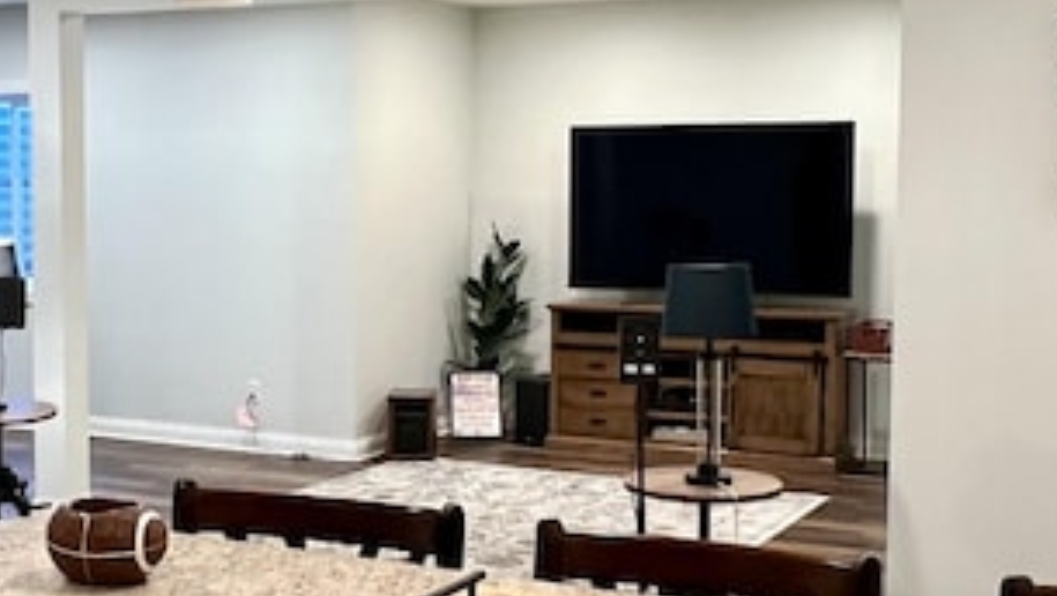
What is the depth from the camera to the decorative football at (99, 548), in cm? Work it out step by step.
Opposite edges: (44, 542), (170, 542)
Actual size across the view ≈ 14.5 cm
Size in the image = 170 − 44 = 126 px
Focal length ≈ 1520 px
Depth = focal length × actual size / size in the image = 1520 × 14.5 / 126 = 174.9 cm
